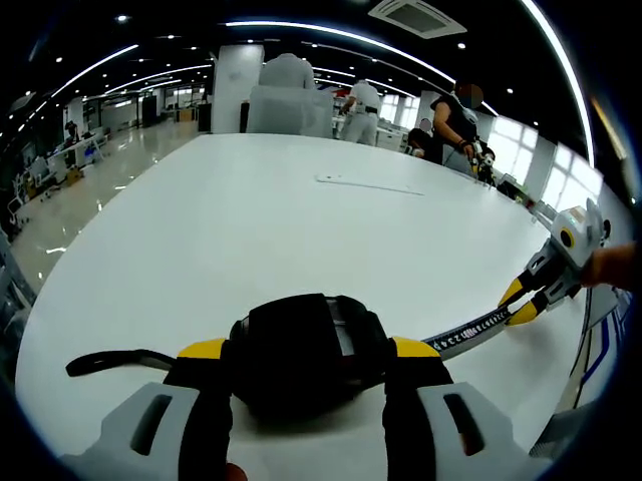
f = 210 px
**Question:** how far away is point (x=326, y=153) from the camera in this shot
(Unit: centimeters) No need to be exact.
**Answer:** 70 cm

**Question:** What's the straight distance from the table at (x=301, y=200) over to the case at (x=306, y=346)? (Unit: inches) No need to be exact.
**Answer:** 12 in

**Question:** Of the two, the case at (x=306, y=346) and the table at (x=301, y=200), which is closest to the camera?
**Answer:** the case

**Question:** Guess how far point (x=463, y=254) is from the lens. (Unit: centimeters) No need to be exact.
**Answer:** 32 cm

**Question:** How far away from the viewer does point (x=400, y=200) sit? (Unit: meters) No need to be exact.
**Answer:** 0.46 m

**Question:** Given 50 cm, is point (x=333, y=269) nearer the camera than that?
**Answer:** yep

